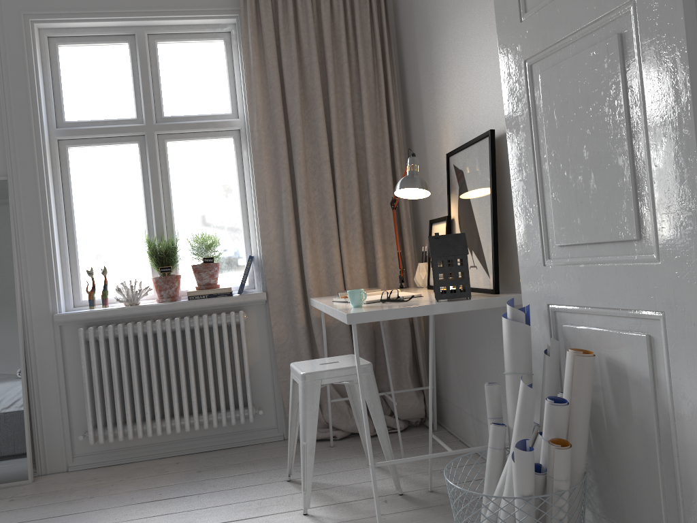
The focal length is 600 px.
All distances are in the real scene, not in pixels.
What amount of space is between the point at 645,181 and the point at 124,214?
2740mm

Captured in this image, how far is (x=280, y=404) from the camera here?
11.0 feet

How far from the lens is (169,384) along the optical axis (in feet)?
10.7

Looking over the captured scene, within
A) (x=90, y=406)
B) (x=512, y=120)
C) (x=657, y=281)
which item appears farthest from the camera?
(x=90, y=406)

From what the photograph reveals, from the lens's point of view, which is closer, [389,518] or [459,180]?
[389,518]

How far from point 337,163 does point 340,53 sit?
622 mm

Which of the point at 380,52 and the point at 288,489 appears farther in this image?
the point at 380,52

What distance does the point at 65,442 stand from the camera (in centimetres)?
314

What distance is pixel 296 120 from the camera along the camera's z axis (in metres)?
3.24

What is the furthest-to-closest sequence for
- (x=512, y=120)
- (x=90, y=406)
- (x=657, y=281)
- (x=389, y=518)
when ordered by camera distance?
(x=90, y=406)
(x=389, y=518)
(x=512, y=120)
(x=657, y=281)

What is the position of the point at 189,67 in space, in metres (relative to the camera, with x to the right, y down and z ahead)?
(-0.90, -1.08, 3.42)

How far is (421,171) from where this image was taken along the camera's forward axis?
3280 millimetres

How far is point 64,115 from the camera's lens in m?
3.28

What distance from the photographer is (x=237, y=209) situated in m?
3.45

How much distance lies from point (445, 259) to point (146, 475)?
187 cm

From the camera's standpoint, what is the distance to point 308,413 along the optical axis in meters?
2.36

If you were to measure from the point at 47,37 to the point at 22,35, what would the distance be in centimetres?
15

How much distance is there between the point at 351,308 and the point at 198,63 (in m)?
1.97

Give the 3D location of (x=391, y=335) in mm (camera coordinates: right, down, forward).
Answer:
(229, 409, 3249)

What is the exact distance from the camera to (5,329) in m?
3.05

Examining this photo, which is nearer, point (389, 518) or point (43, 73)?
point (389, 518)

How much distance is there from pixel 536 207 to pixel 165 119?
2326 mm

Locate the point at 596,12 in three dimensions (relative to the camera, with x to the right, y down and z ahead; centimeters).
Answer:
(61, -61, 149)
